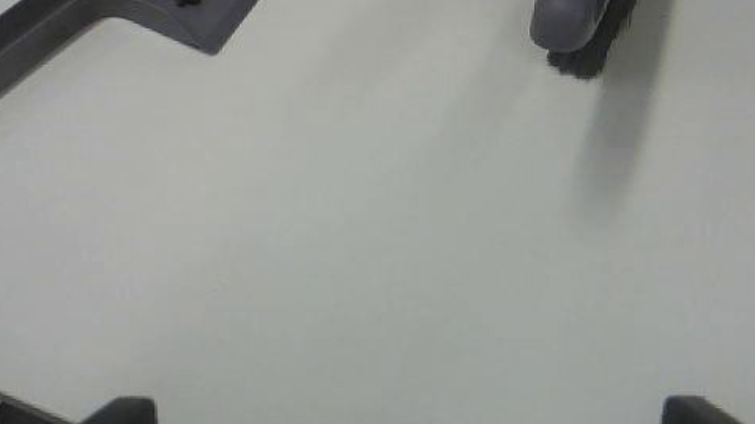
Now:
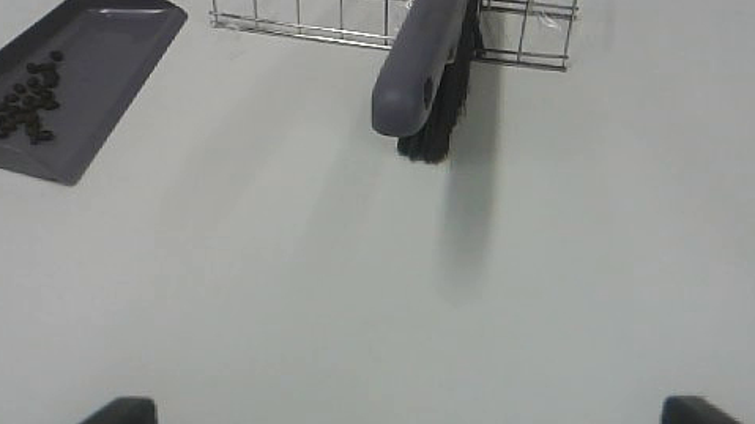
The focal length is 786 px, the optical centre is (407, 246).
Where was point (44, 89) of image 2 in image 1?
out of view
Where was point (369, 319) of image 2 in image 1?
[492, 239]
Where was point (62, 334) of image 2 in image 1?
[188, 207]
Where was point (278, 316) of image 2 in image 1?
[399, 221]
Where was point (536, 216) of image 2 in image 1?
[691, 153]
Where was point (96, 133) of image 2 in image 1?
[241, 2]
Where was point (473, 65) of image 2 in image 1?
out of view
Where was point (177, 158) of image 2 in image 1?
[318, 39]
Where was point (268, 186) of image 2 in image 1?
[406, 82]
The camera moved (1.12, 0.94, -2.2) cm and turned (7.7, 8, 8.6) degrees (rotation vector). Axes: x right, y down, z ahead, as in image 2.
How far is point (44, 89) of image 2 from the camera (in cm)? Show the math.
Match in image 1: out of view, so can't triangulate
Depth ≈ 58.9 cm
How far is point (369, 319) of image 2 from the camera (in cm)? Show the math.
Match in image 1: (492, 239)
Lens distortion: small
Without the rotation = (492, 239) rotated by (-7.7, -8, -8.6) degrees = (388, 340)
Disparity in y = 340 - 319 = 21 px
Pixels from centre = 340 - 246 = 94 px
Depth = (focal length * move down - pixels from centre * move ahead) / disparity = (786 * 0.94 - 94 * (-2.2)) / 21 = (738.84 - (-206.8)) / 21 = 945.64 / 21 = 45.0 cm
